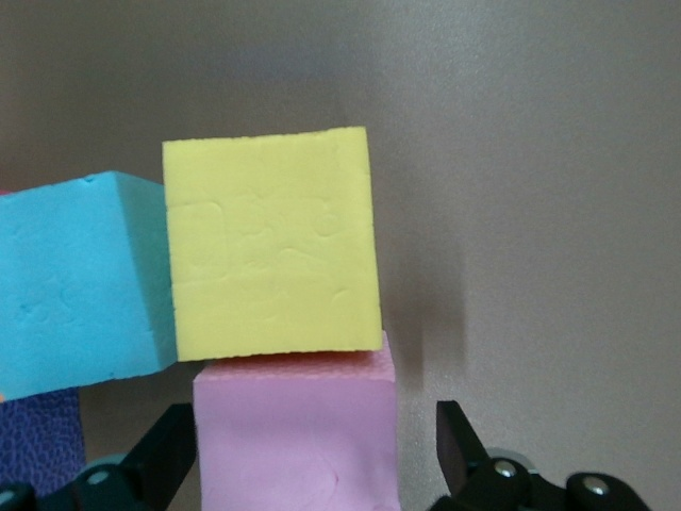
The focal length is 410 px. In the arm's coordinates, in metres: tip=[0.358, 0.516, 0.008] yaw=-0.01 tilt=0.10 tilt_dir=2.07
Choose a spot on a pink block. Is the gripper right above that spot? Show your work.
Pink block: pixel (295, 437)
Where the gripper would land: (315, 407)
Gap right in the picture: about 0.000 m
Gap up in the picture: about 0.011 m (as if seen from straight overhead; perspective puts the point's pixel below the landing spot)
Picture right, in the arm's axes = (cos(yaw), sin(yaw)) = (cos(-0.01), sin(-0.01)) = (1.000, -0.010)
Picture up, in the arm's axes = (-sin(yaw), cos(yaw)) = (0.010, 1.000)
Move = gap right * picture right + gap up * picture up = 0.000 * (1.000, -0.010) + 0.011 * (0.010, 1.000) = (0.000, 0.011) m
Target = tip + move = (0.358, 0.516) + (0.000, 0.011) = (0.358, 0.527) m
Distance to move = sqrt(0.000^2 + 0.011^2) = 0.011 m
Lined up (within 0.02 m)? 0.011 < 0.02, so yes
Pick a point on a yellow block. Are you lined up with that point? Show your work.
Yellow block: pixel (272, 245)
Where the gripper would land: (315, 407)
Gap right in the picture: about -0.006 m
Gap up in the picture: about 0.065 m
Picture right, in the arm's axes = (cos(yaw), sin(yaw)) = (cos(-0.01), sin(-0.01)) = (1.000, -0.010)
Picture up, in the arm's axes = (-sin(yaw), cos(yaw)) = (0.010, 1.000)
Move = gap right * picture right + gap up * picture up = -0.006 * (1.000, -0.010) + 0.065 * (0.010, 1.000) = (-0.005, 0.065) m
Target = tip + move = (0.358, 0.516) + (-0.005, 0.065) = (0.353, 0.581) m
Distance to move = sqrt((-0.005)^2 + 0.065^2) = 0.065 m
Lined up (within 0.02 m)? 0.065 >= 0.02, so no
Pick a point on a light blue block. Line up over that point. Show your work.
Light blue block: pixel (80, 283)
Where the gripper would land: (315, 407)
Gap right in the picture: about -0.064 m
Gap up in the picture: about 0.054 m
Picture right, in the arm's axes = (cos(yaw), sin(yaw)) = (cos(-0.01), sin(-0.01)) = (1.000, -0.010)
Picture up, in the arm's axes = (-sin(yaw), cos(yaw)) = (0.010, 1.000)
Move = gap right * picture right + gap up * picture up = -0.064 * (1.000, -0.010) + 0.054 * (0.010, 1.000) = (-0.063, 0.055) m
Target = tip + move = (0.358, 0.516) + (-0.063, 0.055) = (0.295, 0.571) m
Distance to move = sqrt((-0.063)^2 + 0.055^2) = 0.084 m
Lined up already (within 0.02 m)? 0.084 >= 0.02, so no
